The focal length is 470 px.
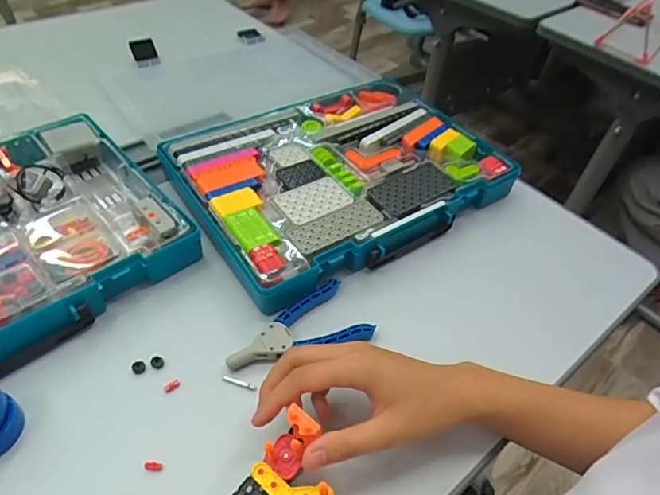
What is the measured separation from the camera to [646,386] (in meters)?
1.16

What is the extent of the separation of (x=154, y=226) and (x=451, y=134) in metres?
0.38

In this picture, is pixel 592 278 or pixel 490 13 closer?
pixel 592 278

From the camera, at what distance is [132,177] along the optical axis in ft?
1.71

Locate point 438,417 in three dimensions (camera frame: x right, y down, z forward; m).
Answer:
(0.075, 0.117, 0.323)

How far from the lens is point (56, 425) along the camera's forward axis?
0.36 m

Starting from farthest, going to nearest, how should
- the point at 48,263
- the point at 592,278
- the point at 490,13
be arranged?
1. the point at 490,13
2. the point at 592,278
3. the point at 48,263

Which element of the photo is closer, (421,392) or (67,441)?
(421,392)

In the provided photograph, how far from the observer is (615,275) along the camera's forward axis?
0.53 m

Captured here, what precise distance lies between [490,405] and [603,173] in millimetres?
1047

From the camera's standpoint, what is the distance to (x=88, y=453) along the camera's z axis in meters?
0.35

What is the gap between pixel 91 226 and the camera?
1.524ft

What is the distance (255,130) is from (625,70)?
2.718 feet

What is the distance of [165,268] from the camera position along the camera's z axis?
459 millimetres

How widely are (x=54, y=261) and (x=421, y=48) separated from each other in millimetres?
1923

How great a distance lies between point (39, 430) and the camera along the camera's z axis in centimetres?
35.8

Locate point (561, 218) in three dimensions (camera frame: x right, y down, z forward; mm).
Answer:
(278, -35, 562)

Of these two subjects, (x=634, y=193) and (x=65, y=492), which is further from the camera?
(x=634, y=193)

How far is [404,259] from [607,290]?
0.789 feet

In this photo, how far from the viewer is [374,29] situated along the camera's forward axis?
89.57 inches

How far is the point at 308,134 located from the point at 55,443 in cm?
41.1

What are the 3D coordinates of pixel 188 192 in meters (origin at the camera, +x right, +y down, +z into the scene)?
(-0.153, -0.060, 0.507)

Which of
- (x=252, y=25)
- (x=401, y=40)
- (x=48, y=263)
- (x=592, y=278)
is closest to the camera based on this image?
(x=48, y=263)
